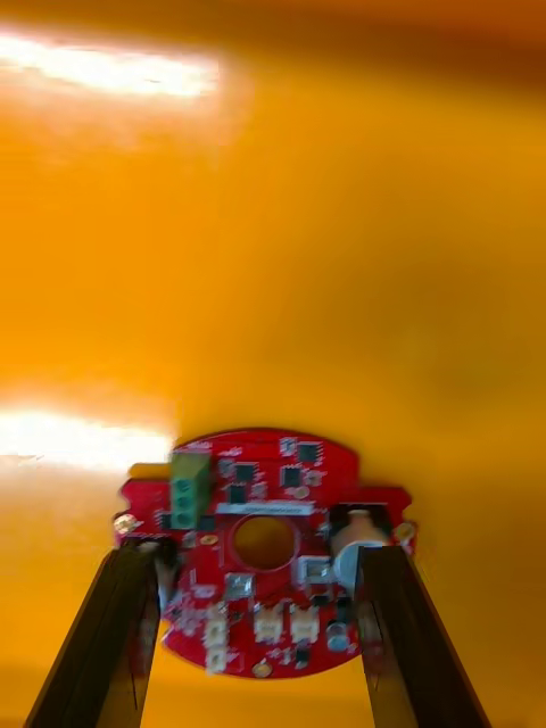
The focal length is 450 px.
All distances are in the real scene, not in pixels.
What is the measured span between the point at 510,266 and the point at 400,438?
2.12 inches

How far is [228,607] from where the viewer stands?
140 mm

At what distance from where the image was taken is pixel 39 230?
10.7 cm

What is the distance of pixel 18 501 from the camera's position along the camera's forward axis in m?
0.141

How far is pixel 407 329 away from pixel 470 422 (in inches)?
1.38

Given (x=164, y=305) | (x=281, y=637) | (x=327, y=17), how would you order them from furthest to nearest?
(x=281, y=637) > (x=164, y=305) > (x=327, y=17)

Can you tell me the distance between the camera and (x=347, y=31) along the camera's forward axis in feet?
0.295

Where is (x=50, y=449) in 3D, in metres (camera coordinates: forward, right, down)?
(0.133, -0.063, 0.029)

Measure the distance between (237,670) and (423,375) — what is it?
115mm

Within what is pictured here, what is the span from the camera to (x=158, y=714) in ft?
0.611

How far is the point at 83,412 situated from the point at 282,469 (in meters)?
0.059

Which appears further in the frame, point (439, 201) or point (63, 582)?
point (63, 582)

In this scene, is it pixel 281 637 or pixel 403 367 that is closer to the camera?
pixel 403 367

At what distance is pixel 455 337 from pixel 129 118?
9.4cm

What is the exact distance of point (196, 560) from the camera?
0.449 feet

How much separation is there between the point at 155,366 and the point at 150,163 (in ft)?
0.168

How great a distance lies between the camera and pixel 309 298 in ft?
0.368

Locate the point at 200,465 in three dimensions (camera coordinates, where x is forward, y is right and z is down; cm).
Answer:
(12.1, -1.7, 3.1)

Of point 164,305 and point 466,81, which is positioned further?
point 164,305

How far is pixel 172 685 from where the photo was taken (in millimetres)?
178

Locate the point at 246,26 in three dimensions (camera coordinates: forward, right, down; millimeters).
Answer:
(90, -3, -67)

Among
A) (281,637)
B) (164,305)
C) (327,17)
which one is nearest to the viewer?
(327,17)

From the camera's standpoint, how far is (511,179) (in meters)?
0.100
